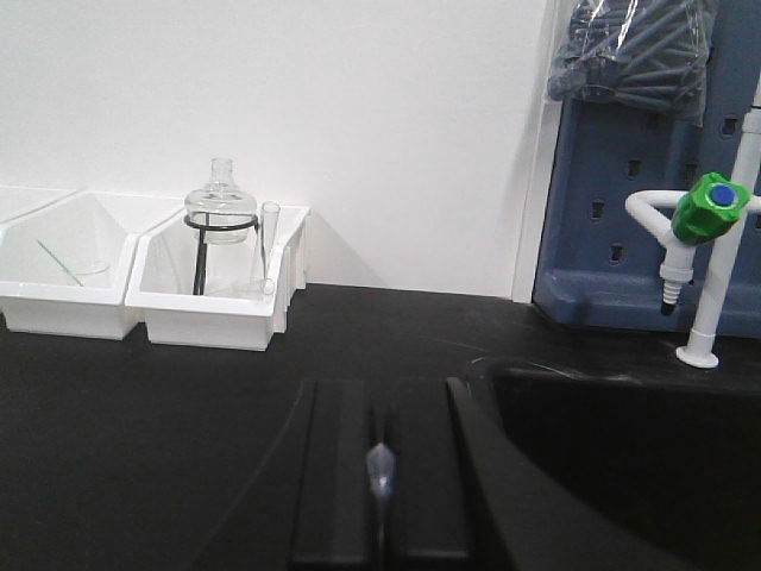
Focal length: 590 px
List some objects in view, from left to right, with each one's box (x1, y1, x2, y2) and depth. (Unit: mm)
1. white plastic bin: [0, 192, 182, 339]; 743 mm
2. white plastic bin: [126, 206, 309, 351]; 672 mm
3. clear glass cylinder: [184, 158, 257, 245]; 655 mm
4. clear glass cylinder: [259, 201, 281, 277]; 717 mm
5. black sink: [449, 360, 761, 571]; 664 mm
6. blue pegboard: [534, 0, 761, 338]; 792 mm
7. clear plastic bag: [547, 0, 718, 125]; 644 mm
8. white lab faucet: [625, 77, 761, 369]; 490 mm

